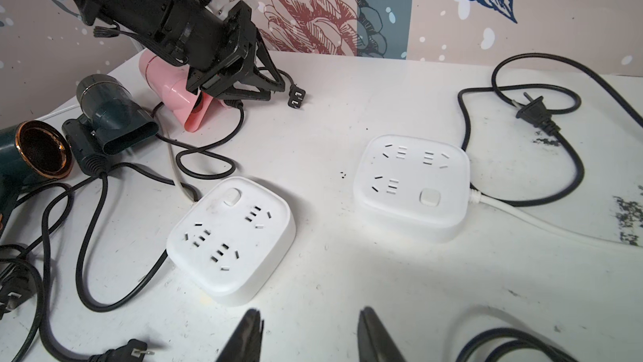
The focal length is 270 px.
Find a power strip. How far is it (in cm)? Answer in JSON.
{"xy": [230, 239], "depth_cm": 23.6}
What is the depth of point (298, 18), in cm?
49.9
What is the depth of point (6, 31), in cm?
48.1
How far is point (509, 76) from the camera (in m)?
0.37
